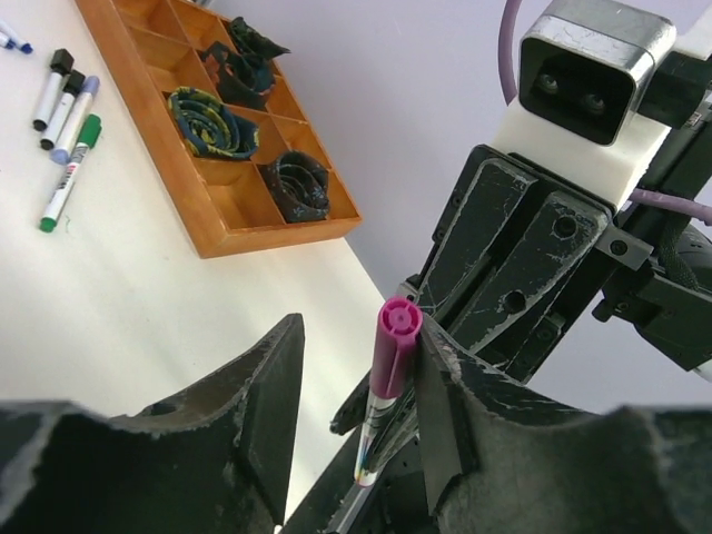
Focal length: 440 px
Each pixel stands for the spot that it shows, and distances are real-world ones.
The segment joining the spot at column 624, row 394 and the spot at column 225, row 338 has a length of 561 mm.
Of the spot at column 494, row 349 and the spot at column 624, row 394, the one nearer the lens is the spot at column 494, row 349.
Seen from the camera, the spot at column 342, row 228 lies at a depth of 608 mm.
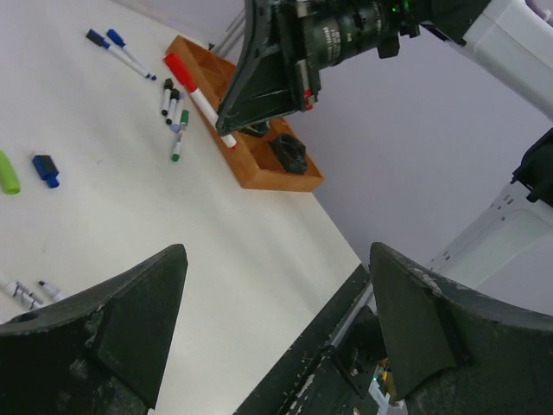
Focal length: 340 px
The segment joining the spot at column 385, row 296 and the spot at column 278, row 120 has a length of 716 mm.
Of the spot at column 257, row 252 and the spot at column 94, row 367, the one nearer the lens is the spot at column 94, row 367.
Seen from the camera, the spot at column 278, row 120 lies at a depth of 798 mm.
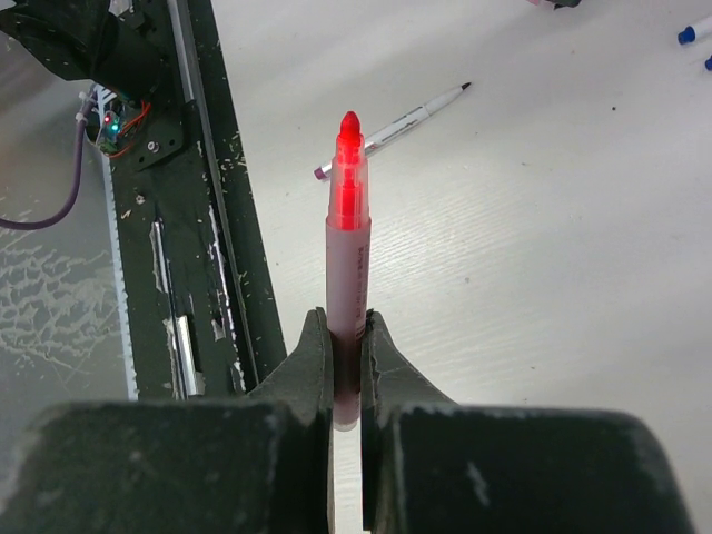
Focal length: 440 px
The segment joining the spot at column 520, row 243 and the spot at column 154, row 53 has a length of 386 mm.
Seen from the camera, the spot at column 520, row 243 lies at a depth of 288 mm.
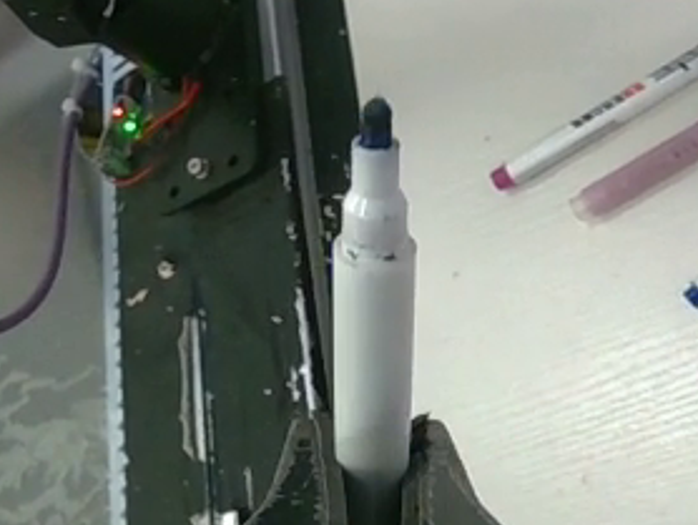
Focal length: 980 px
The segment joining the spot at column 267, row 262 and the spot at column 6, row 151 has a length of 252 mm.
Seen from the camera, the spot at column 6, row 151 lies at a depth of 625 mm.
